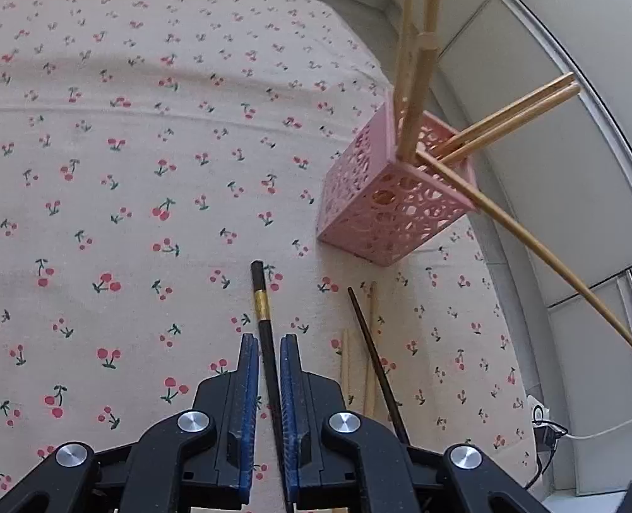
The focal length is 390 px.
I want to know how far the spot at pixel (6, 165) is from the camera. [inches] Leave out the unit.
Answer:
7.9
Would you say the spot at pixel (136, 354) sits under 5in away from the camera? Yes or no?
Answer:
no
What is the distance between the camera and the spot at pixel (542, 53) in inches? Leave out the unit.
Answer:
26.7
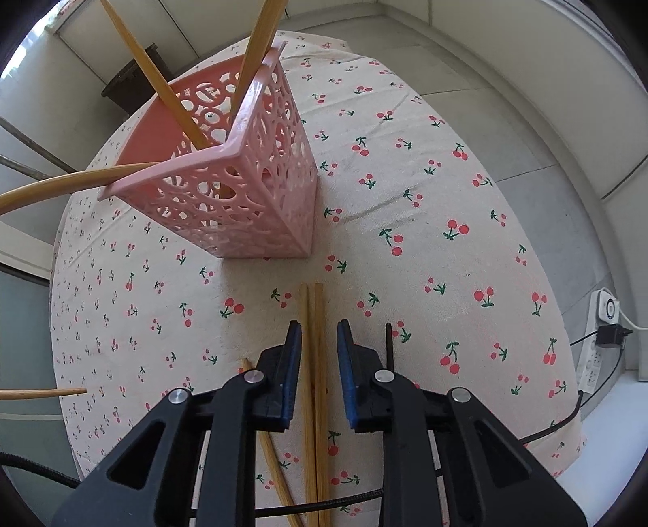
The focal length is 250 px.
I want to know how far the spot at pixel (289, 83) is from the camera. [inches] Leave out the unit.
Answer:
8.0
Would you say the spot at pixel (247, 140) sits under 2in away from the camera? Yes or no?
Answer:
no
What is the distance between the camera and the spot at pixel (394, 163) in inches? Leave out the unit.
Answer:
6.2
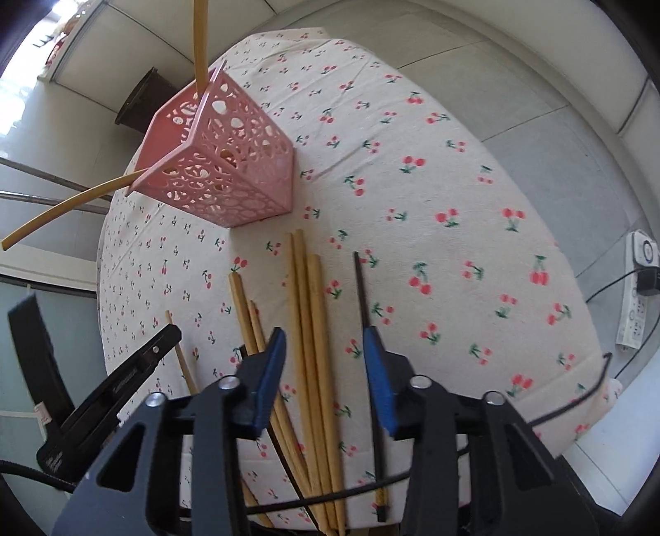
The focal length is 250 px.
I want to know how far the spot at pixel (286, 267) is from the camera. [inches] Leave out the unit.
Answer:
7.1
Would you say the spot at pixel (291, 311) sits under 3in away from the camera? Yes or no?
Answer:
no
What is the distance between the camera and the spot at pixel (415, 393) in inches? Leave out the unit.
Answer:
2.8
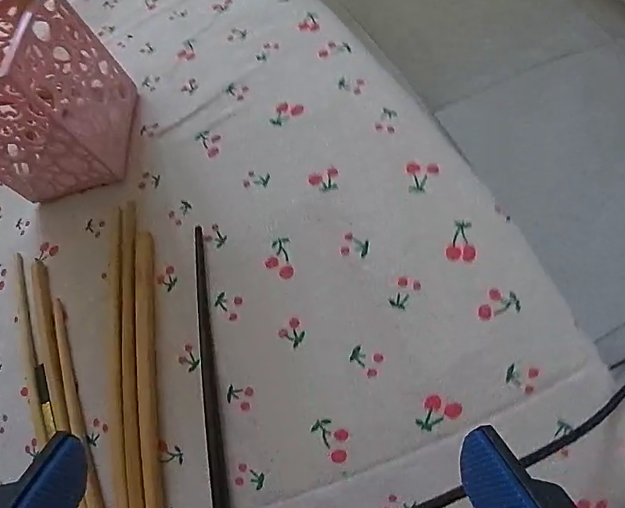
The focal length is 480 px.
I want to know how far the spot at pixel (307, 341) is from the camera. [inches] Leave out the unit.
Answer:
7.5
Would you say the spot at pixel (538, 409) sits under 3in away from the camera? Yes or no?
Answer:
no
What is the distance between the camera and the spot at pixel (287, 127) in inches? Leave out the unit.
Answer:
9.0
